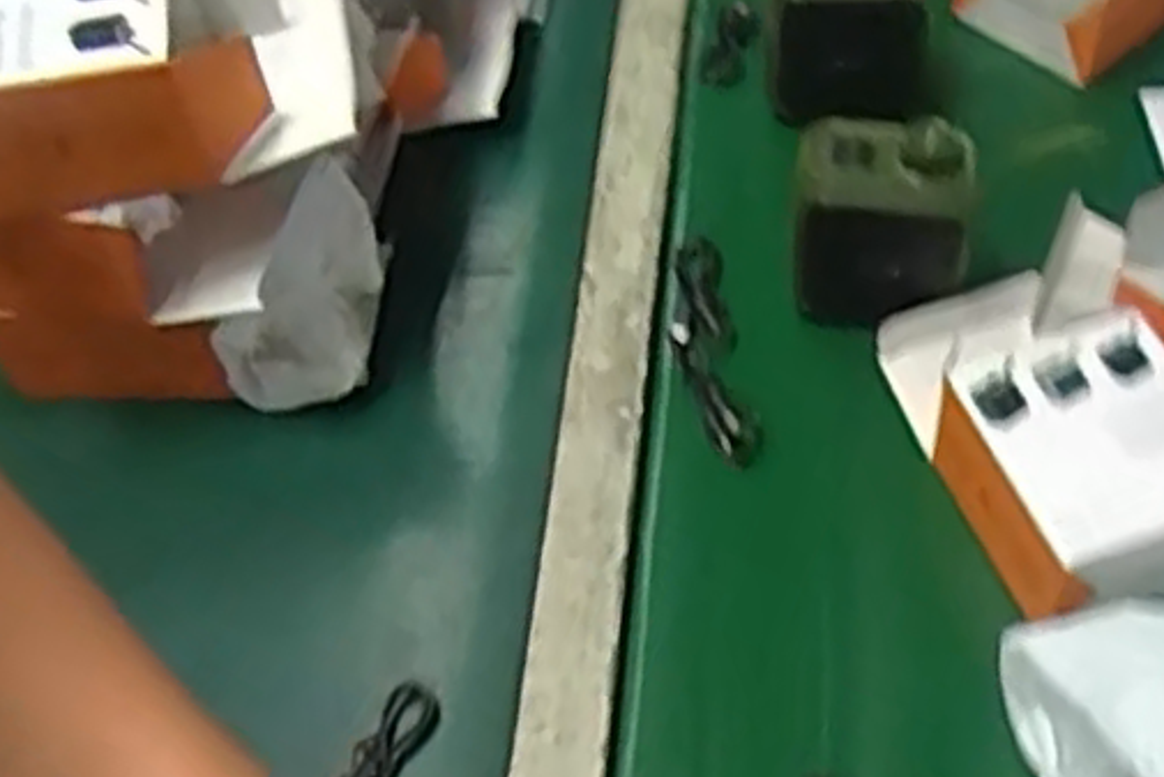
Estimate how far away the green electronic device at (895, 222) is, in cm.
67.1
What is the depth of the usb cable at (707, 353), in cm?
68.6
